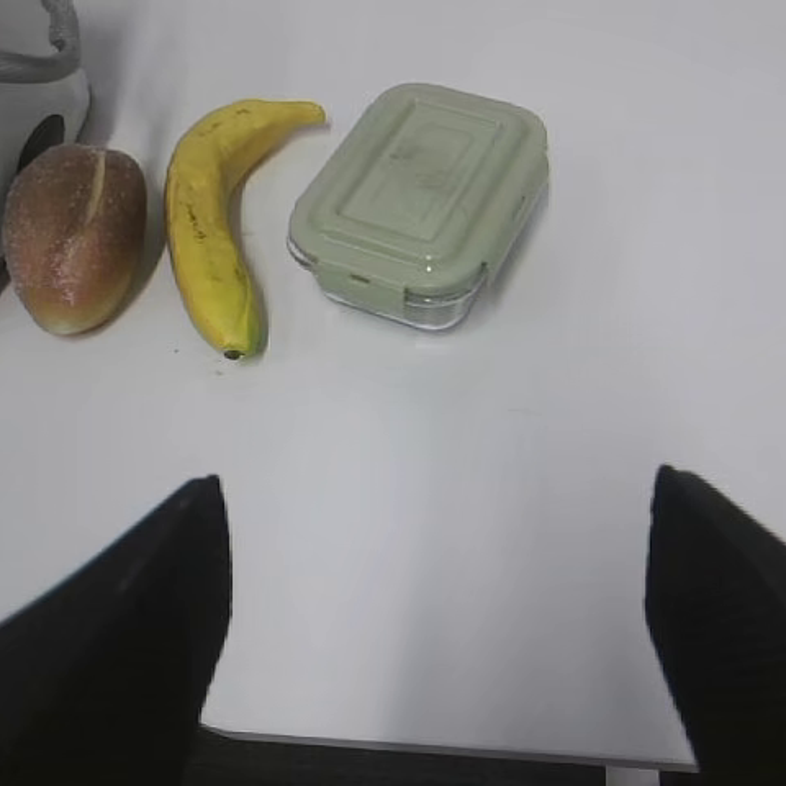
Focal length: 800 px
Could you work out how far sideways the hand has to go to line up with the bread? A rough figure will do. Spell it out.
Answer: left: one hundred seventy-two millimetres
Is the banana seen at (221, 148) sitting left or right of the fingertips?
Answer: left
How much more must the gripper move forward for its fingers to be level with the banana? A rough figure will do. Spell it out.
Answer: three hundred seventy millimetres
How far must I push the gripper forward so the fingertips line up with the bread? A rough figure will do. Spell it out.
Answer: two hundred ninety-nine millimetres
